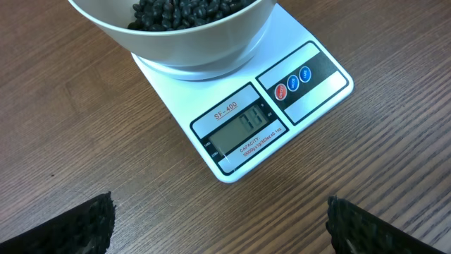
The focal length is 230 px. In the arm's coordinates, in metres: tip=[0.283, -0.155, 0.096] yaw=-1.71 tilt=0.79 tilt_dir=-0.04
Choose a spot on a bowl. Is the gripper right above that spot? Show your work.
Bowl: pixel (192, 46)
Spot straight below the gripper: (237, 207)
Offset right in the picture: about -0.024 m
Offset up in the picture: about 0.097 m
Picture right, in the arm's axes = (cos(yaw), sin(yaw)) = (cos(-1.71), sin(-1.71)) = (-0.139, -0.990)
Picture up, in the arm's axes = (-sin(yaw), cos(yaw)) = (0.990, -0.139)
Move = offset right * picture right + offset up * picture up = -0.024 * (-0.139, -0.990) + 0.097 * (0.990, -0.139) = (0.099, 0.010) m
New position = tip + move = (0.283, -0.155) + (0.099, 0.010) = (0.382, -0.145) m
Distance to move = sqrt(0.099^2 + 0.010^2) = 0.100 m
Lined up (within 0.02 m)? 0.100 >= 0.02, so no
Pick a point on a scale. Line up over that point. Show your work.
Scale: pixel (243, 101)
Spot straight below the gripper: (237, 207)
Offset right in the picture: about 0.008 m
Offset up in the picture: about 0.089 m
Picture right, in the arm's axes = (cos(yaw), sin(yaw)) = (cos(-1.71), sin(-1.71)) = (-0.139, -0.990)
Picture up, in the arm's axes = (-sin(yaw), cos(yaw)) = (0.990, -0.139)
Move = offset right * picture right + offset up * picture up = 0.008 * (-0.139, -0.990) + 0.089 * (0.990, -0.139) = (0.087, -0.020) m
New position = tip + move = (0.283, -0.155) + (0.087, -0.020) = (0.370, -0.175) m
Distance to move = sqrt(0.087^2 + (-0.020)^2) = 0.089 m
Lined up before moving (within 0.02 m)? 0.089 >= 0.02, so no
